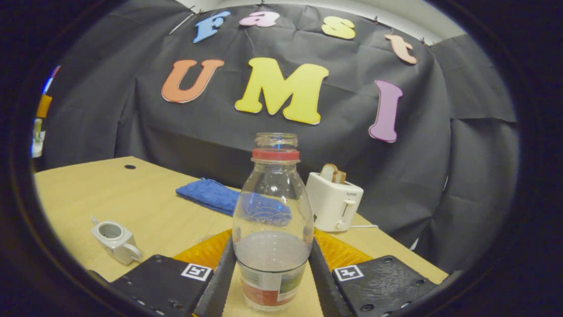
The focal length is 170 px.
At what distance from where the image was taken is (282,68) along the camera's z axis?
635 millimetres

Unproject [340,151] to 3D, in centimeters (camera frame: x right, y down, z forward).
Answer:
(23.2, -3.0, 62.1)

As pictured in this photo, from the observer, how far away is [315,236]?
0.395 ft

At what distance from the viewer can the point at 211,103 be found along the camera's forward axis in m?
0.668

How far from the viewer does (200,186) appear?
1.623 ft

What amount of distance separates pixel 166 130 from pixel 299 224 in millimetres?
870

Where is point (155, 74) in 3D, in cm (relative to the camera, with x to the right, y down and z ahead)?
(-80.7, -61.4, 68.5)

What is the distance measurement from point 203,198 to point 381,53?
3.527 ft

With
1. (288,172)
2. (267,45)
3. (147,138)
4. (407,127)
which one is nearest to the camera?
(288,172)

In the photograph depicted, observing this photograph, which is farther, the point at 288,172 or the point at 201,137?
the point at 201,137

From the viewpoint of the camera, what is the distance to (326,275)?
67mm

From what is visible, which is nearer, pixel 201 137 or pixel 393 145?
pixel 393 145

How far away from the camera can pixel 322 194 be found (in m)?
0.460

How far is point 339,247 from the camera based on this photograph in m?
0.098

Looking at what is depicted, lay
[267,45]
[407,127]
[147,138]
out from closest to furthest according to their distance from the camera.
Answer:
[407,127] < [267,45] < [147,138]

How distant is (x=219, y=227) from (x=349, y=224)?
0.370 meters

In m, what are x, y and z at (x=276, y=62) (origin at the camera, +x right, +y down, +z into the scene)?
(-0.020, -0.499, 0.636)

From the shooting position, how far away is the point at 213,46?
680 mm

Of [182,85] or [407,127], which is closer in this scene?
[407,127]

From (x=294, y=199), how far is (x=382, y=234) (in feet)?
1.752

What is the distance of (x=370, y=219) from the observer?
0.620 meters

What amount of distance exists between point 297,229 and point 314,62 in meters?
0.771

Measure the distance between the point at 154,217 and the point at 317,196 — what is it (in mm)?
459
